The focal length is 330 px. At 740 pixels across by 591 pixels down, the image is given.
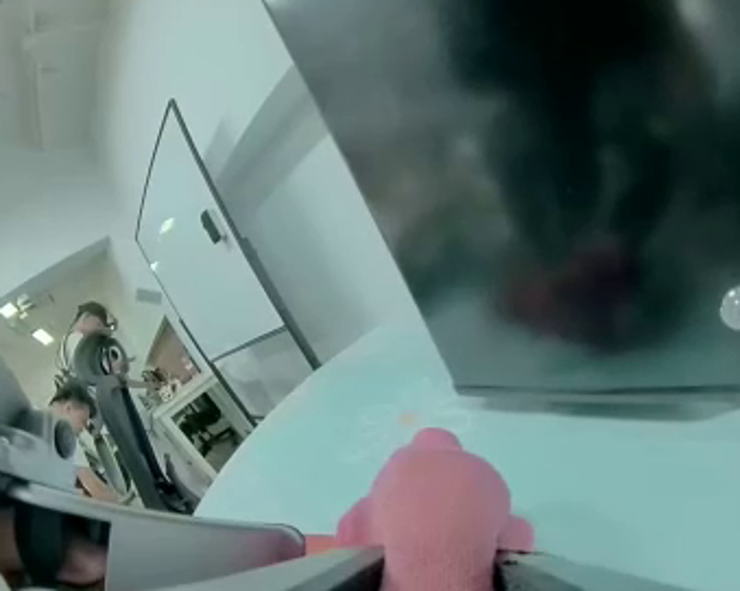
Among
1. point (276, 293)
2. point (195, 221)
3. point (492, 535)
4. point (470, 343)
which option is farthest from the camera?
point (195, 221)

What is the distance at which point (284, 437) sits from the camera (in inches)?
17.51

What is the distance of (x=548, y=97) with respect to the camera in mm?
131

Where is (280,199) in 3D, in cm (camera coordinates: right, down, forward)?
(-35.2, -38.0, 133.9)

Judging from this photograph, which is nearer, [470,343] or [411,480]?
[411,480]

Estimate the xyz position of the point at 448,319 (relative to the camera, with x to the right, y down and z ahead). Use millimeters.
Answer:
(56, 16, 233)

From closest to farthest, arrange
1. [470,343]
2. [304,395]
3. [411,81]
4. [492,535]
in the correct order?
[492,535] < [411,81] < [470,343] < [304,395]

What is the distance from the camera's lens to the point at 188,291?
5.345 ft

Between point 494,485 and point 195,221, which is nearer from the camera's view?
point 494,485

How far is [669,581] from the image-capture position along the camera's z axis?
0.206ft

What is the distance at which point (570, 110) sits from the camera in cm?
12.7

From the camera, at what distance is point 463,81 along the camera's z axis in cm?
15.7

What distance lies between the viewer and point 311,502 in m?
0.259

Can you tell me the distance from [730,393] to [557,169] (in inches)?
5.82

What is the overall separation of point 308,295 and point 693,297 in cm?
143.9

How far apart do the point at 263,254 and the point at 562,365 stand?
1539 millimetres

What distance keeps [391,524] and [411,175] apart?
0.188 metres

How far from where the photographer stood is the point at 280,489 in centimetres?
31.1

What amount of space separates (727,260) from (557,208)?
83mm

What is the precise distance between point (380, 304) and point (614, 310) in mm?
1074

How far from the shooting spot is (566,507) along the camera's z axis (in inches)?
5.05

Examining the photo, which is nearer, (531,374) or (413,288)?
(531,374)

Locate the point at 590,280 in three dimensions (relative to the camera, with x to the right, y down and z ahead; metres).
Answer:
(0.110, -0.013, 0.147)
